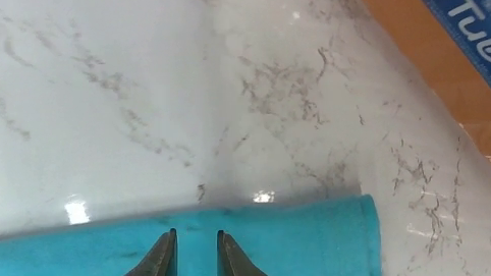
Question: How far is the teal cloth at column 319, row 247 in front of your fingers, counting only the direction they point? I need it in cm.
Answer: 1.7 centimeters

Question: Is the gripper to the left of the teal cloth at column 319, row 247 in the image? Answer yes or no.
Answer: yes

